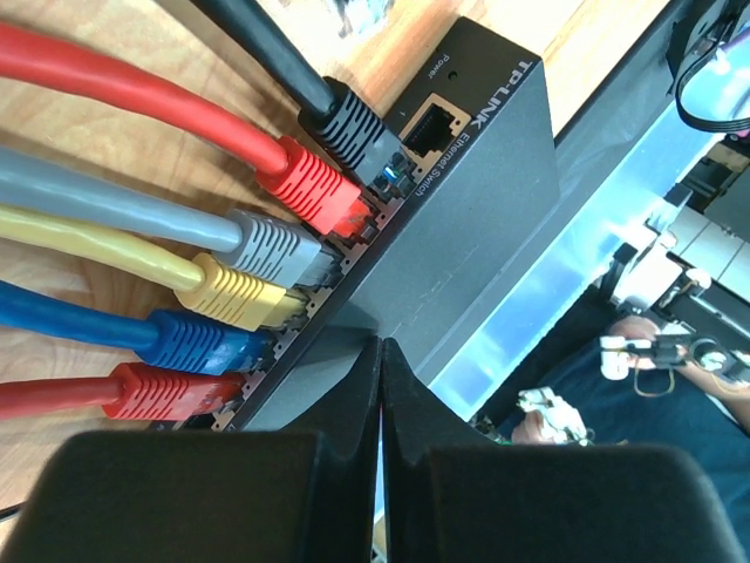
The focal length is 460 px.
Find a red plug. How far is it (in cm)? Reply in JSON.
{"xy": [311, 188], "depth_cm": 9.5}
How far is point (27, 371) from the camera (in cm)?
9.2
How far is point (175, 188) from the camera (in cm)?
8.9
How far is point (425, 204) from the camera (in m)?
0.113
